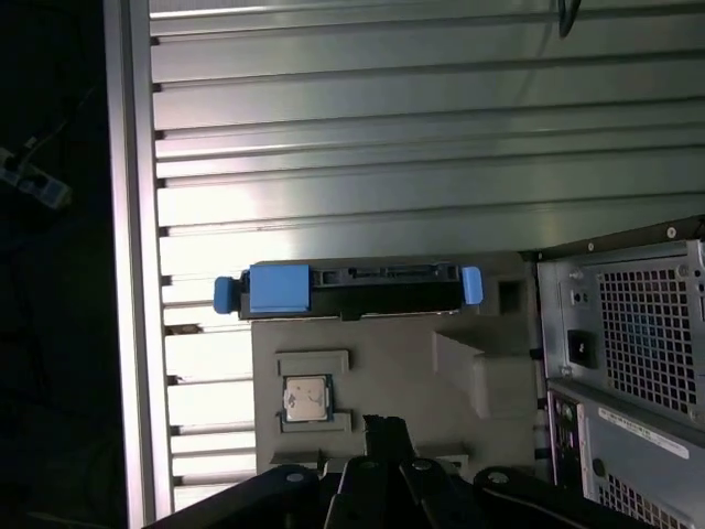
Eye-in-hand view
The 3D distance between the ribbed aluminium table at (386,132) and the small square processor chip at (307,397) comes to 22cm.
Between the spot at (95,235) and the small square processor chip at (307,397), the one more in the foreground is the small square processor chip at (307,397).
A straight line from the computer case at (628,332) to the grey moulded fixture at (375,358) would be 17cm long.
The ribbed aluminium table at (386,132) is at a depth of 36cm.
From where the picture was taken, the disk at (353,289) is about 20cm away.
